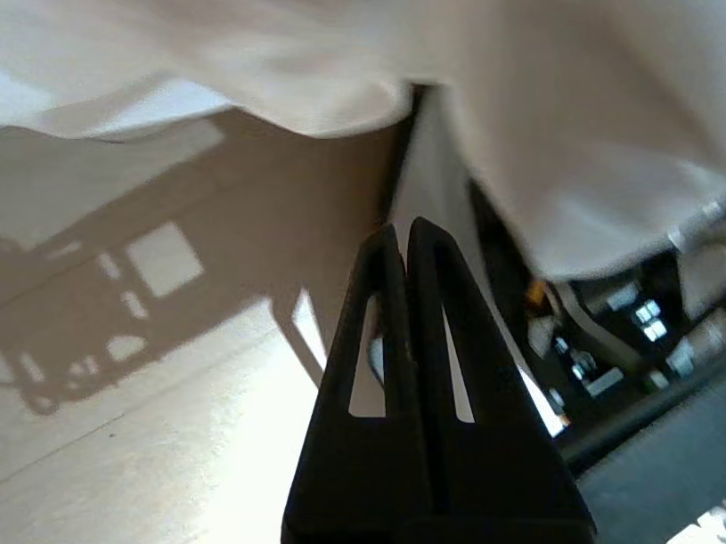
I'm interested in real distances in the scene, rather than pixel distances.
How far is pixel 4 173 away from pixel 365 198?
448 mm

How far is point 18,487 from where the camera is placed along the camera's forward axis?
738 millimetres

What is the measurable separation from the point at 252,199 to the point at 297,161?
0.077 metres

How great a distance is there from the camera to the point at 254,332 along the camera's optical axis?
770mm

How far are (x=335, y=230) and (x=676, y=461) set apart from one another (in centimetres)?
58.7

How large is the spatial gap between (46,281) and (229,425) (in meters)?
0.298

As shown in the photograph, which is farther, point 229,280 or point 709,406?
point 229,280

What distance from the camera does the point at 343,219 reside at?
771mm

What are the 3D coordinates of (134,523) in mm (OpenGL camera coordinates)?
(-308, -340, -771)

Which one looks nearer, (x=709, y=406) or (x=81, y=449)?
(x=709, y=406)

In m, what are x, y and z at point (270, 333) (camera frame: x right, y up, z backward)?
(-0.126, -0.082, -0.774)

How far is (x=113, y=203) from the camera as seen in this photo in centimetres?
71.9

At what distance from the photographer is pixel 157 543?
776mm

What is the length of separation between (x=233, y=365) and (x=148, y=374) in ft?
0.362

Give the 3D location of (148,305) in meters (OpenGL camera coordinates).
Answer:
(-0.279, -0.044, -0.741)

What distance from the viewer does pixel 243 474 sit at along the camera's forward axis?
31.16 inches

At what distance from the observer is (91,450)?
74.9cm

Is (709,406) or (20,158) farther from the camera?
(20,158)

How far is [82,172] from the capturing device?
2.319 ft

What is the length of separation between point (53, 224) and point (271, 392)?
35.1 centimetres

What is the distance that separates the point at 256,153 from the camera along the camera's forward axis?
2.430ft
